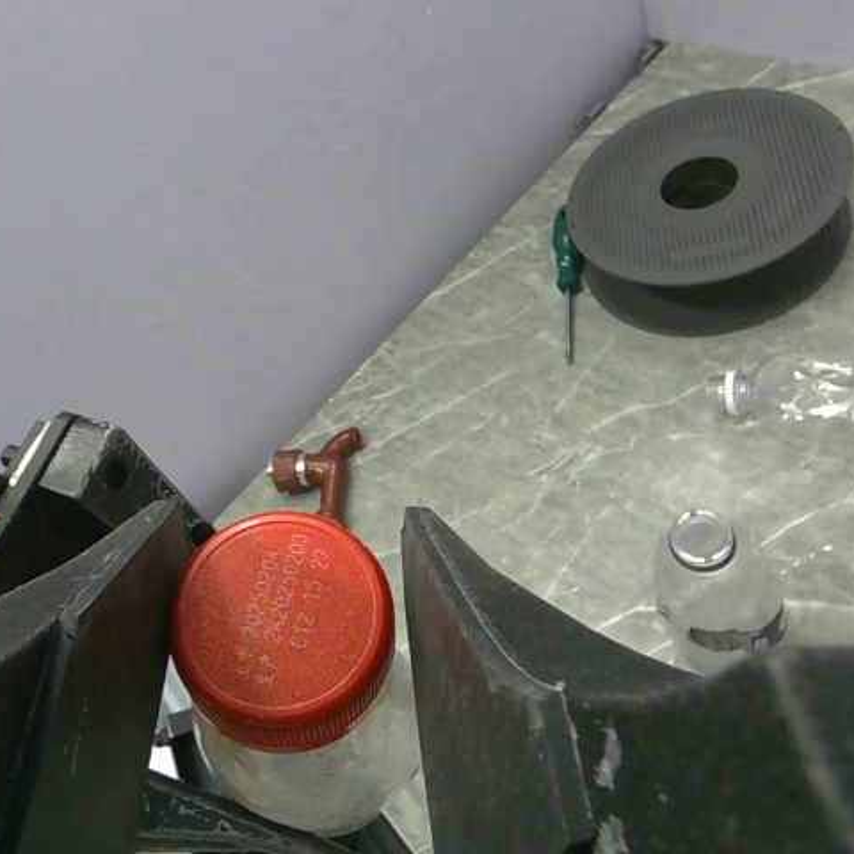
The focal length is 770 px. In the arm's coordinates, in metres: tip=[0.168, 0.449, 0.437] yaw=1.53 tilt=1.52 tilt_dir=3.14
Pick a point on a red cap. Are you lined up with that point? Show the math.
Red cap: at (281, 641)
Going straight down, the gripper lands at: (673, 835)
Offset right in the picture ~ 0.004 m
Offset up in the picture ~ -0.027 m (as if seen from straight overhead; perspective puts the point's pixel above the landing spot)
Picture right, in the arm's axes = (cos(yaw), sin(yaw)) = (cos(1.53), sin(1.53)) = (0.041, 0.999)
Picture up, in the arm's axes = (-sin(yaw), cos(yaw)) = (-0.999, 0.041)
Move = offset right * picture right + offset up * picture up = 0.004 * (0.041, 0.999) + (-0.027) * (-0.999, 0.041) = (0.027, 0.003) m
Target = tip + move = (0.168, 0.449) + (0.027, 0.003) = (0.195, 0.452) m
Length of the move = sqrt(0.027**2 + 0.003**2) = 0.027 m
Lined up (within 0.02 m)? 0.027 >= 0.02, so no
